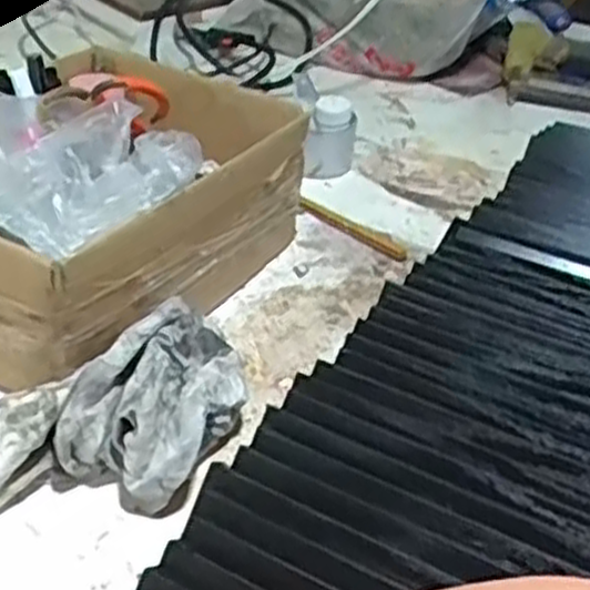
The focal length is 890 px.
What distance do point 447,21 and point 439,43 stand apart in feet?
0.100

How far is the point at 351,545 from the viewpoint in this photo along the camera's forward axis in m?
0.481

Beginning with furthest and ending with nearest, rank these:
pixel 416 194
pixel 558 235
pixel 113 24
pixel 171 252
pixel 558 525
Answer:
pixel 113 24, pixel 416 194, pixel 558 235, pixel 171 252, pixel 558 525

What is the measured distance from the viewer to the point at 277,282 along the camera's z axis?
0.773 meters

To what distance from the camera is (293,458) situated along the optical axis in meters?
0.533

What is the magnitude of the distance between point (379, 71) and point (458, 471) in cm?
84.5

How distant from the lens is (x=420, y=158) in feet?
3.511

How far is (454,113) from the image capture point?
117.9 cm

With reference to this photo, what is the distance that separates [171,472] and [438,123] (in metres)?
0.751

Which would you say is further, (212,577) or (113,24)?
(113,24)

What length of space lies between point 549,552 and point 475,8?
35.74 inches

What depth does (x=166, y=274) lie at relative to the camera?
2.096 feet

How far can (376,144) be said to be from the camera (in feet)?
3.548

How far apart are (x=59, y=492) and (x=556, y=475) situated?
305mm

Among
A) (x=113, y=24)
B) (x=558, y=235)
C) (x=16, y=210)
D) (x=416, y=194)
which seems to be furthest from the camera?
(x=113, y=24)

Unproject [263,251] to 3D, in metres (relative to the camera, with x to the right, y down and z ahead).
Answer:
(-0.028, -0.039, 0.790)

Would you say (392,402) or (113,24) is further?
(113,24)

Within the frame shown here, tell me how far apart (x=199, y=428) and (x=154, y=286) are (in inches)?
5.37

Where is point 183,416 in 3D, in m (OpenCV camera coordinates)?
(-0.068, 0.074, 0.538)

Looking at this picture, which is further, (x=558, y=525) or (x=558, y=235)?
(x=558, y=235)

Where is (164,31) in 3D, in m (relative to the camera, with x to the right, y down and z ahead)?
(-0.186, -0.375, 1.252)

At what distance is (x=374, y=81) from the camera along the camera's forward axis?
1276 millimetres

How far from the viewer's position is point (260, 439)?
54.4 cm
